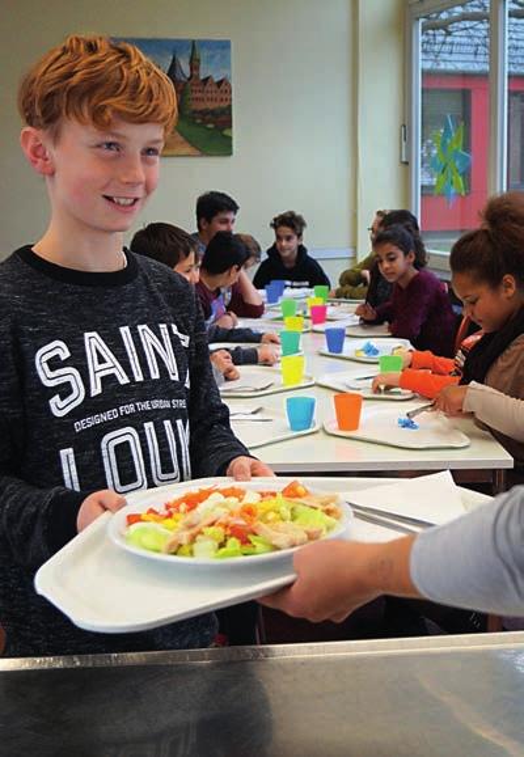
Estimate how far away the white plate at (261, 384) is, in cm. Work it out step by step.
Edges: (219, 385), (314, 378)
Physical size ≈ 29.5 cm
Apparent size = √((314 - 219)² + (385 - 378)²) = 95 px
Focal length ≈ 910 px
Depth = focal length × physical size / apparent size = 910 × 29.5 / 95 = 282.6 cm
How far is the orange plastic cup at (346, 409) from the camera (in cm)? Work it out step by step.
Edges: (348, 392), (348, 432)
Physical size ≈ 9.9 cm
Apparent size = 432 - 392 = 40 px
Depth = focal length × physical size / apparent size = 910 × 9.9 / 40 = 225.2 cm
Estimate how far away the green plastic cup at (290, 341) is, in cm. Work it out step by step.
Edges: (290, 330), (290, 355)
Physical size ≈ 8.9 cm
Apparent size = 355 - 330 = 25 px
Depth = focal length × physical size / apparent size = 910 × 8.9 / 25 = 324.0 cm
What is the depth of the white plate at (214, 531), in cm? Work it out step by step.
Edges: (110, 525), (349, 525)
Physical size ≈ 28.1 cm
Apparent size = 349 - 110 = 239 px
Depth = focal length × physical size / apparent size = 910 × 28.1 / 239 = 107.0 cm
